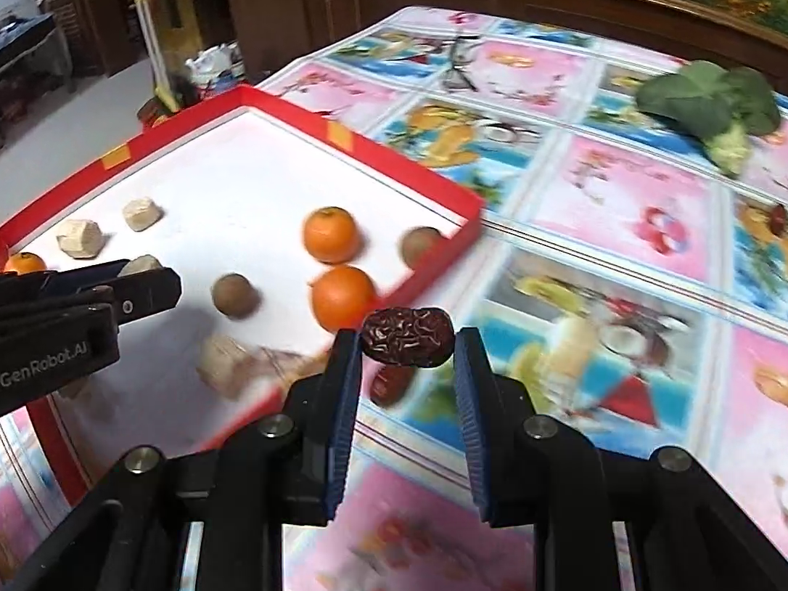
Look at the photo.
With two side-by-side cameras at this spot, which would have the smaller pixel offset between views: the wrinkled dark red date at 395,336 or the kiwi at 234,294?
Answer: the kiwi
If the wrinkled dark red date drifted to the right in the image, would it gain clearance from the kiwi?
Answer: yes
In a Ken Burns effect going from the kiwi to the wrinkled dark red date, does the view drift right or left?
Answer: right
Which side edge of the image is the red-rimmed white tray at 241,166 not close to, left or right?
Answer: right
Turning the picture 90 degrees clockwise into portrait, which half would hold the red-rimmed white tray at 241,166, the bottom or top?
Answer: top
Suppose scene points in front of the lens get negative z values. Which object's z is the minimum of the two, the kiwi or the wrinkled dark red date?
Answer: the kiwi
